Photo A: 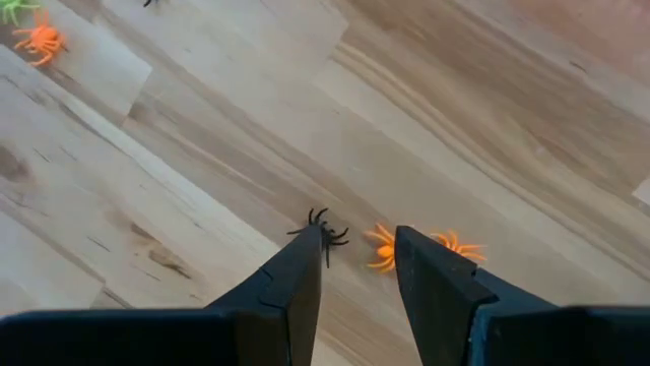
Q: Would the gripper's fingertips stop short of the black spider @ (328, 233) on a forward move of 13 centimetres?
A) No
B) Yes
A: A)
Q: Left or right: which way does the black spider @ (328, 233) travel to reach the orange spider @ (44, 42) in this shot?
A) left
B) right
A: A)
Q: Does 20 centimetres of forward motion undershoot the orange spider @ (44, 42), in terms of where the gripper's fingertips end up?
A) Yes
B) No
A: B)
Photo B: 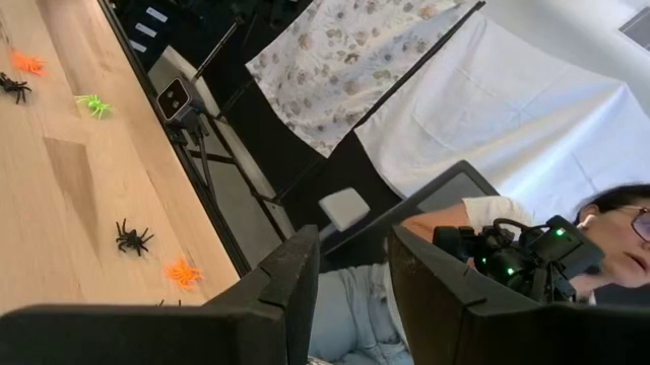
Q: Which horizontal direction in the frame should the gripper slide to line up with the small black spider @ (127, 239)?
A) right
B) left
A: B)
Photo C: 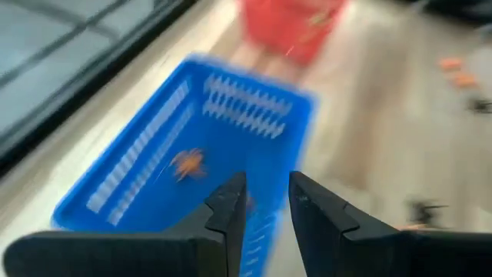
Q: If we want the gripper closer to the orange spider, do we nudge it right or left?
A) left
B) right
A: A)
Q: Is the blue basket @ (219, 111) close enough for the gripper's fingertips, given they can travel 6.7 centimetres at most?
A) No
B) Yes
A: A)
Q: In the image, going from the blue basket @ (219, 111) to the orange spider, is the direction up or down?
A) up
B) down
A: B)
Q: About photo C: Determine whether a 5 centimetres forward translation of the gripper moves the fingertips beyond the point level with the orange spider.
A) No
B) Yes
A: A)
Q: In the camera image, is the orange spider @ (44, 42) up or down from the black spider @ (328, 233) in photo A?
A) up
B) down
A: A)
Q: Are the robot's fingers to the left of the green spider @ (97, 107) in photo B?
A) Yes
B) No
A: B)
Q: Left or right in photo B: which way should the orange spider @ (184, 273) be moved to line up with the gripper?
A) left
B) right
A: B)
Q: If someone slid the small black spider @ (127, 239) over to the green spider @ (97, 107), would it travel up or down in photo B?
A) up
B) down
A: A)
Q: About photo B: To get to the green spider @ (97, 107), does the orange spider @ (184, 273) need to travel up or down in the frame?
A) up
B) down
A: A)
